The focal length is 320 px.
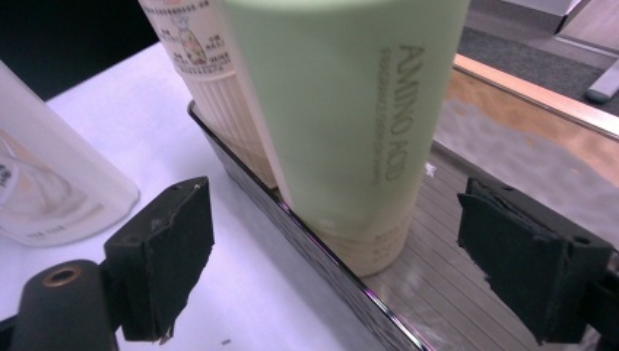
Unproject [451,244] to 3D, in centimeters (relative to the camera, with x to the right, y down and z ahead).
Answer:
(9.8, 4.8, 21.7)

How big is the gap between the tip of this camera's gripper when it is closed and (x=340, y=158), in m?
0.013

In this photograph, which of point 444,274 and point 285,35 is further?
point 444,274

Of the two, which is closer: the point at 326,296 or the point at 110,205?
the point at 326,296

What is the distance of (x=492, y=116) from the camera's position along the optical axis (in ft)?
0.693

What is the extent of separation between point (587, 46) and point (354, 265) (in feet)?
5.169

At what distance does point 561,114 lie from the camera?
6.97 inches

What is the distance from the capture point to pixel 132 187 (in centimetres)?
27.5

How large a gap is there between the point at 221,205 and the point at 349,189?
0.167m

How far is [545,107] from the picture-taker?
0.594 ft

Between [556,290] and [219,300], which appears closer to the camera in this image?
[556,290]

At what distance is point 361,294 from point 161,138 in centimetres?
26.7

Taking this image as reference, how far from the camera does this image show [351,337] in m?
0.194

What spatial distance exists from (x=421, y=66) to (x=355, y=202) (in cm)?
6.2

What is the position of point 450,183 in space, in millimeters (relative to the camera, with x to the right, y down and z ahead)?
(109, 7, 245)

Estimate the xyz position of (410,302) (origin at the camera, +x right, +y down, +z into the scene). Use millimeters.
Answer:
(65, 80, 200)

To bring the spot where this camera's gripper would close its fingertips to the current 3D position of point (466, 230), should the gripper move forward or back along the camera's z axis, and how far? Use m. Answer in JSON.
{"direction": "back", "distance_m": 0.021}

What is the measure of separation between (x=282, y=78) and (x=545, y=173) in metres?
0.203

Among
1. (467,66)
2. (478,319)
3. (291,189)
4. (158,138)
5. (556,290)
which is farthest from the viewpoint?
(158,138)

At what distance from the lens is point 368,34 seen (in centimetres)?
7.3

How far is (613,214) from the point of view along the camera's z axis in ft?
0.614

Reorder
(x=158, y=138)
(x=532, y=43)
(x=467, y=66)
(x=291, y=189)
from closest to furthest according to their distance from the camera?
(x=291, y=189) → (x=467, y=66) → (x=158, y=138) → (x=532, y=43)

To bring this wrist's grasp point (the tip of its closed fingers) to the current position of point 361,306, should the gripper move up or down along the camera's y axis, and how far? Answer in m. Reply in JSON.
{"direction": "down", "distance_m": 0.060}

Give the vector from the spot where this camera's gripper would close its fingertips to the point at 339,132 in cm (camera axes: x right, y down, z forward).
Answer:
(0.1, -2.0, -1.4)

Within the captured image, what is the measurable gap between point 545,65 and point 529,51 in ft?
0.304

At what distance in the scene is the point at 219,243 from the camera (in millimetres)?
244

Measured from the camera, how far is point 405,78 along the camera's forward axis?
8.6 centimetres
